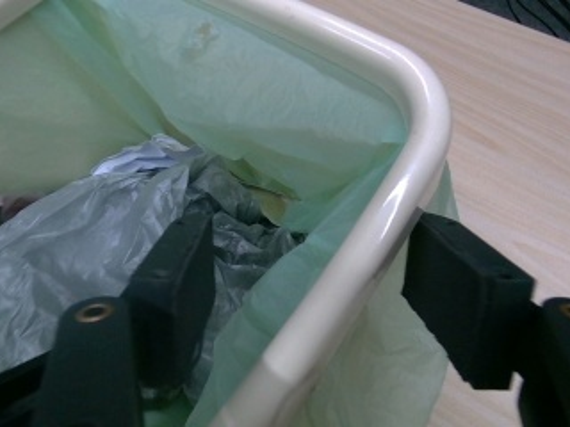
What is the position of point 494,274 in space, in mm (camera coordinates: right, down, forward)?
(38, 11, 71)

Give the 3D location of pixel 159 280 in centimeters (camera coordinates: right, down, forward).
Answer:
(-2.3, 1.2, 7.0)

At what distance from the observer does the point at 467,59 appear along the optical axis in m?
0.290

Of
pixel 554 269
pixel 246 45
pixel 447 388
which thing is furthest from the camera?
pixel 554 269

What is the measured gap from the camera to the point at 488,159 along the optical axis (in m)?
0.253

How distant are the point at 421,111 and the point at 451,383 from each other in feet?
0.503

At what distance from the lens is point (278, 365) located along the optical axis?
0.080 m

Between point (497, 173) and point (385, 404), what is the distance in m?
0.158

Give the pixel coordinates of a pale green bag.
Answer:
[241, 80]

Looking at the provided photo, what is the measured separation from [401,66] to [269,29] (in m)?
0.054

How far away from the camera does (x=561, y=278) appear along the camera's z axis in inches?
8.60

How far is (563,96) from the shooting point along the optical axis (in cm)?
27.1

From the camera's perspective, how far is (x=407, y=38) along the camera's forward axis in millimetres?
303

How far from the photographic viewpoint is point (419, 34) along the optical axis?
30.4 centimetres

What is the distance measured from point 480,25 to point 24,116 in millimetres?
321

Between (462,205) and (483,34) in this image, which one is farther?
(483,34)

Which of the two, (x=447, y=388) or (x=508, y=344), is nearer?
(x=508, y=344)

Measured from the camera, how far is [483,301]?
7.0 centimetres
